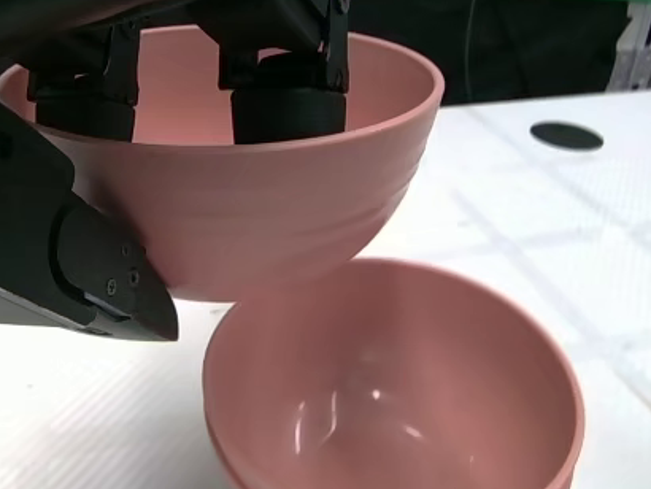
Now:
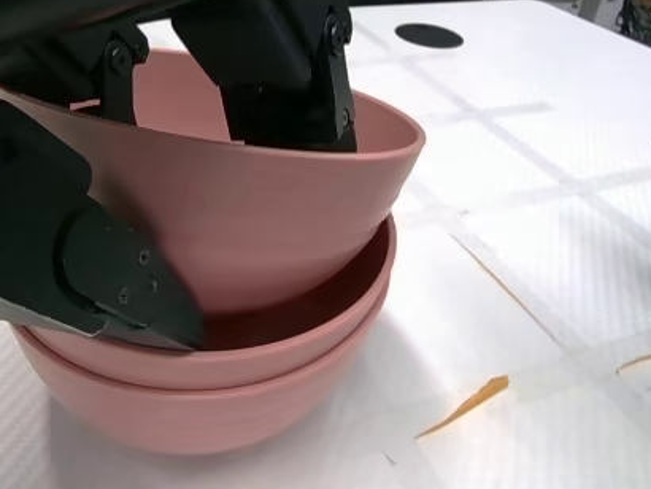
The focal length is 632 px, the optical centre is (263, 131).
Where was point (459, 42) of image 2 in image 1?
[599, 142]
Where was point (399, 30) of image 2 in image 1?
[534, 131]
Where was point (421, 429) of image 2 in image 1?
out of view
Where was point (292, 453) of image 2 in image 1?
out of view
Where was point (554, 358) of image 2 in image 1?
out of view
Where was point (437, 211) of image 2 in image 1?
[598, 345]
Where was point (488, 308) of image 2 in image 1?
out of view
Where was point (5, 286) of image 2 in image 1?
on the gripper
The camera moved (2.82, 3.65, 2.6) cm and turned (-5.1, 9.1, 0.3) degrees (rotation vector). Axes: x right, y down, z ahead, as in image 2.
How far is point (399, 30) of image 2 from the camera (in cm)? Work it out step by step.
In image 1: (534, 131)
Lens distortion: small
Corrected for the turn = (534, 131) rotated by (5.1, -9.1, -0.3) degrees = (422, 75)
Parallax in y = 75 - 30 = 45 px
Pixels from centre = 75 - 131 = -56 px
Depth = (focal length · move down - pixels from centre · move ahead) / parallax = (632 · 3.65 - (-56) · 2.6) / 45 = (2306.8 - (-145.6)) / 45 = 2452.4 / 45 = 54.5 cm
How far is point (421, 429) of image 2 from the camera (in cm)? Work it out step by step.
In image 1: out of view, so can't triangulate
Depth ≈ 20.4 cm
